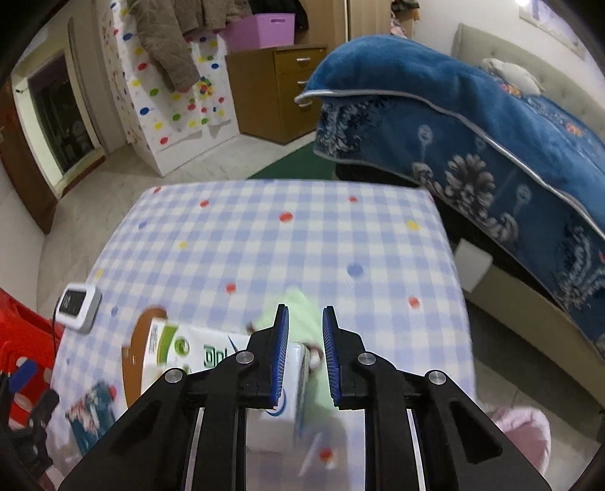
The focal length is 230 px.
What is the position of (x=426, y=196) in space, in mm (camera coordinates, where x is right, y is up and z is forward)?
(166, 84, 284)

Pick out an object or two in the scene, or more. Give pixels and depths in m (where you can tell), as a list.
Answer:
- pale green paper (303, 314): 0.179 m
- blue blanket (454, 113): 0.234 m
- pink bin (518, 434)

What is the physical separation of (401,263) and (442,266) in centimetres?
4.8

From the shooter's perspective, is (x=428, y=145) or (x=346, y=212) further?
(x=428, y=145)

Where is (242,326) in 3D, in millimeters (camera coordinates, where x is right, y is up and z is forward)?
(-50, -56, 176)

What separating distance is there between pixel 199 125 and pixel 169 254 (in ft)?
4.295

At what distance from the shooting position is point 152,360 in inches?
4.66

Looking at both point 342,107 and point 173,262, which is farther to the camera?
point 342,107

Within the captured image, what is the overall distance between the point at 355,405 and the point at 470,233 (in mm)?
430

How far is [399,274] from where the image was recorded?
0.200 meters

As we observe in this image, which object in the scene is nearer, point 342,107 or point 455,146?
point 455,146

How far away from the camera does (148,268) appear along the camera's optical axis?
21.6cm

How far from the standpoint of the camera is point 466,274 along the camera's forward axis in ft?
1.318

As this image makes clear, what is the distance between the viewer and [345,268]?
0.678 feet

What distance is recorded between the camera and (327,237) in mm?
231

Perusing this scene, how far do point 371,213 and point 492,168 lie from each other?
0.218 meters

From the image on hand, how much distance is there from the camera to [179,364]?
11.7 cm

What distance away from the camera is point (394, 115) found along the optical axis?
30.7 cm
